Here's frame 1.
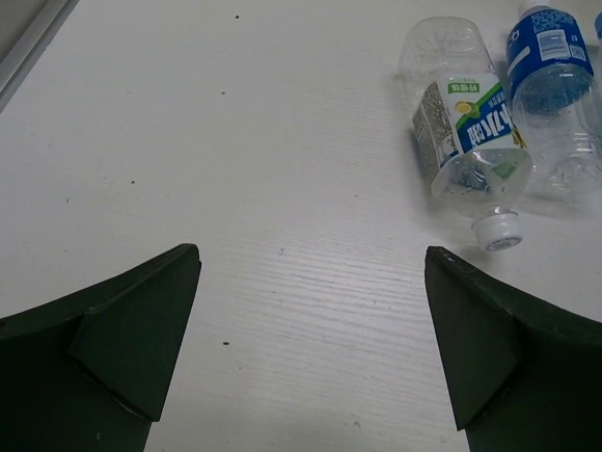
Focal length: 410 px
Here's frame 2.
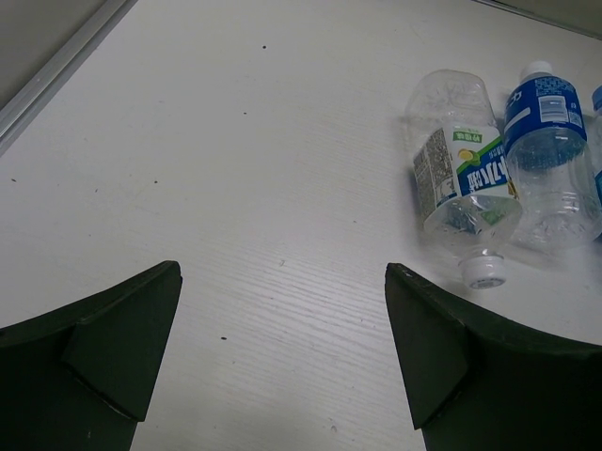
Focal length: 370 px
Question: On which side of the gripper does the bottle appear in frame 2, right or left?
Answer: Right.

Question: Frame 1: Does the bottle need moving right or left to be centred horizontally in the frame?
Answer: Left.

